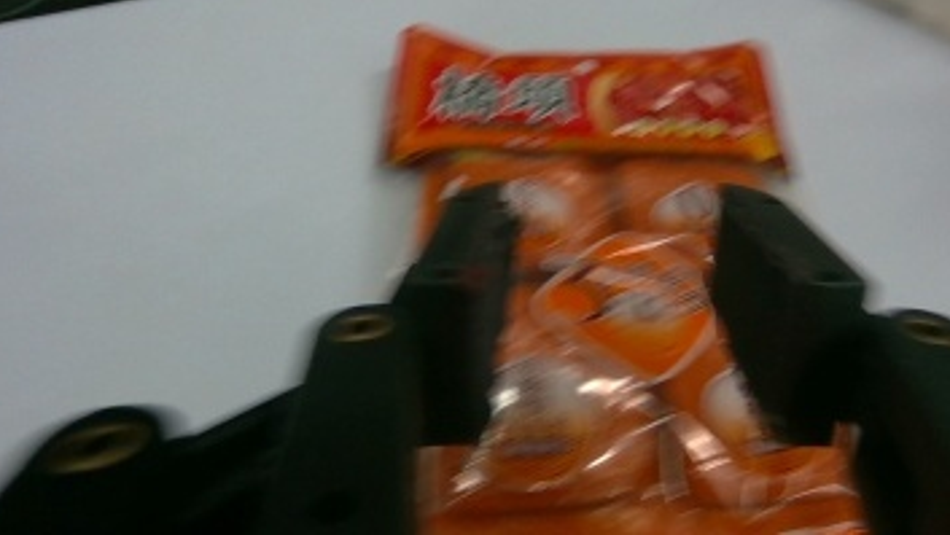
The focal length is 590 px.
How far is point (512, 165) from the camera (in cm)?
23.7
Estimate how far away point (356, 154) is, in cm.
25.9
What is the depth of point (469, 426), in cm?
8.0
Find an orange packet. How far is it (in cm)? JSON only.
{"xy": [480, 98], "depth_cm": 28.1}
